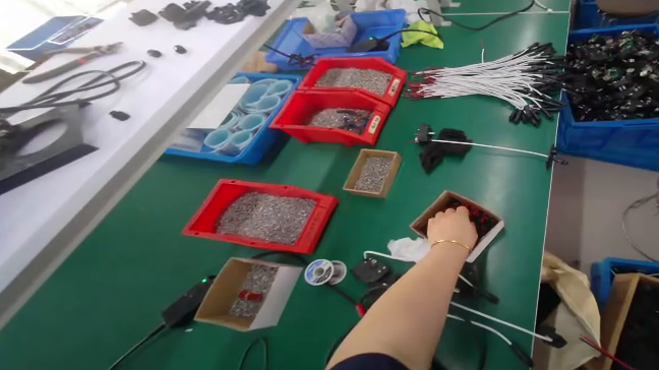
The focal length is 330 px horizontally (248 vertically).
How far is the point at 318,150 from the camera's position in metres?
0.946

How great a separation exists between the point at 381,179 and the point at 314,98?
35.7cm

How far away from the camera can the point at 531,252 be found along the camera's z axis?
59.7 cm

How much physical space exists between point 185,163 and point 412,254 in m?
0.740

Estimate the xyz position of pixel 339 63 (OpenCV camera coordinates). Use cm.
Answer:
(1.4, -45.3, 92.9)

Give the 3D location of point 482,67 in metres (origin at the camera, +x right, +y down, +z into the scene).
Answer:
(0.419, -0.450, 0.828)

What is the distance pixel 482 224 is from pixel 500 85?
0.482m

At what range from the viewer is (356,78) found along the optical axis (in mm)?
907

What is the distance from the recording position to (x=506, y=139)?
695 millimetres

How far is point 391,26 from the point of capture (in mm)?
1007

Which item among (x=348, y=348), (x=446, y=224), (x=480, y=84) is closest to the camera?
(x=348, y=348)

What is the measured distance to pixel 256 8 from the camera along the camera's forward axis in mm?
483

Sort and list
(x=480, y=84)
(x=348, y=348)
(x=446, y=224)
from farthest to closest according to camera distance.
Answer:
1. (x=480, y=84)
2. (x=446, y=224)
3. (x=348, y=348)

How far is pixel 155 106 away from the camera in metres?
0.463

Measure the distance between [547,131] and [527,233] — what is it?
0.320 metres

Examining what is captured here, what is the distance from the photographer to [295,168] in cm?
95.2

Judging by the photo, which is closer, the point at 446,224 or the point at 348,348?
the point at 348,348

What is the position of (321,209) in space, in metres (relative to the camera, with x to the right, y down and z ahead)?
(-0.013, 0.069, 0.801)

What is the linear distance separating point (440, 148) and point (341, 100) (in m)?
0.338

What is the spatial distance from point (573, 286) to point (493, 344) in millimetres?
300

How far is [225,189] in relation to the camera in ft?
2.900

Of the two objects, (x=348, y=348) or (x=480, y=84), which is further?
(x=480, y=84)
